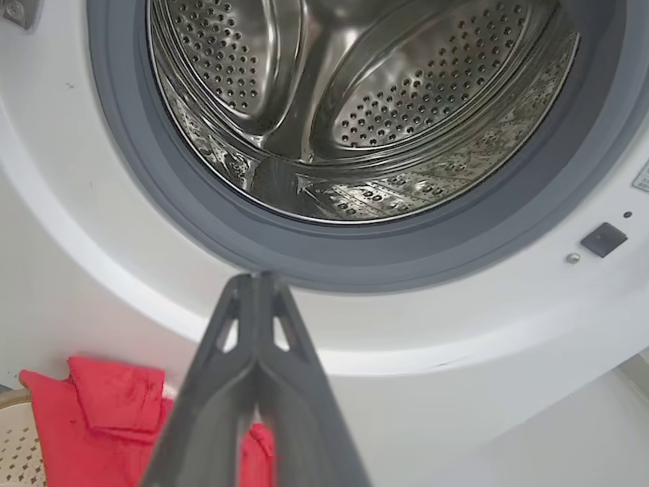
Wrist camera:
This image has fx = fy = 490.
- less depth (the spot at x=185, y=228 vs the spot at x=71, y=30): the spot at x=71, y=30
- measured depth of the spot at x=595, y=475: 110.8 cm
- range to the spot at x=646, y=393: 153.7 cm
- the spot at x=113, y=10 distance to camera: 28.7 cm
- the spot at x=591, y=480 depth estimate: 108.9 cm
